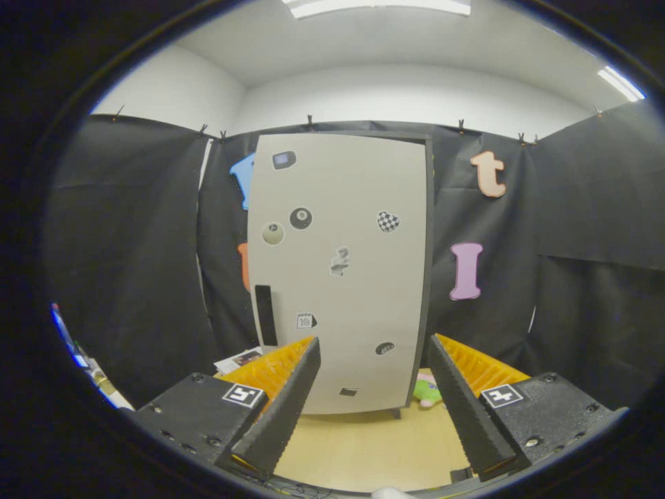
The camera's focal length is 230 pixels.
Question: What distance separates point x=512, y=300 from the camera? Use centimeters.
Answer: 84.5 cm

Question: How far back from the lens is point x=501, y=276? Use centimeters.
Answer: 86.7 cm

Question: At what distance from the camera does point x=421, y=120 appear? Use centimeters.
Answer: 97.8 cm

